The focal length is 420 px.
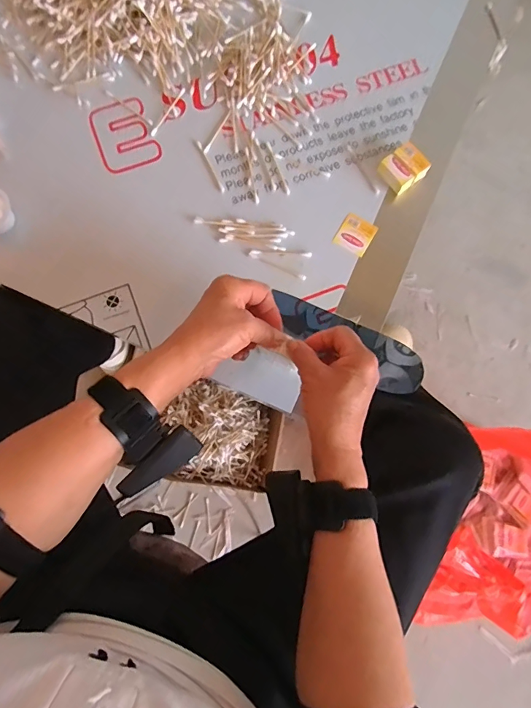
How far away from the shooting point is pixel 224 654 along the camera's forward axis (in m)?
0.370

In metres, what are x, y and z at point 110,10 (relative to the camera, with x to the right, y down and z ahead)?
(-0.182, -0.403, 0.492)

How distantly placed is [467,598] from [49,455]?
808 mm

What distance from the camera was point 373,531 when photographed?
1.031 ft

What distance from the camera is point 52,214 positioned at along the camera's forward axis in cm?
52.2

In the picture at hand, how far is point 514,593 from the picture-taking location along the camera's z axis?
0.647 meters

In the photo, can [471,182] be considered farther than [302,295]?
Yes

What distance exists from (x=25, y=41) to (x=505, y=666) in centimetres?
128.9

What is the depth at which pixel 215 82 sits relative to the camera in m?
0.515

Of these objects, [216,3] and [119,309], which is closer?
[119,309]

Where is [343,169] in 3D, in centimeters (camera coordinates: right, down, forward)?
(9.6, -22.5, 51.1)

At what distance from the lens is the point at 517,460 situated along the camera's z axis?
2.570 feet

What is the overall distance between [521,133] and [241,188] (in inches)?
37.27

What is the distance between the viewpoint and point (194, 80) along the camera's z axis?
51.9 cm

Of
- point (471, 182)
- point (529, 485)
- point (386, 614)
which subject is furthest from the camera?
point (471, 182)

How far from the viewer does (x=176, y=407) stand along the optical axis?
85.2 centimetres

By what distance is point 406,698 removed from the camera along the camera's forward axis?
0.848 feet

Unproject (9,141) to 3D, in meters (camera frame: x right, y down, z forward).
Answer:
(-0.312, -0.259, 0.510)

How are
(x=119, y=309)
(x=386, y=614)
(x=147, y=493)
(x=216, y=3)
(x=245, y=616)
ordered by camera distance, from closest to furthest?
(x=386, y=614) < (x=245, y=616) < (x=119, y=309) < (x=216, y=3) < (x=147, y=493)

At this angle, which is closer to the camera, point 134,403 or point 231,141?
point 134,403

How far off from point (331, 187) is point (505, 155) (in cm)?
80.0

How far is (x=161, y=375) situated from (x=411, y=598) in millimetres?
319
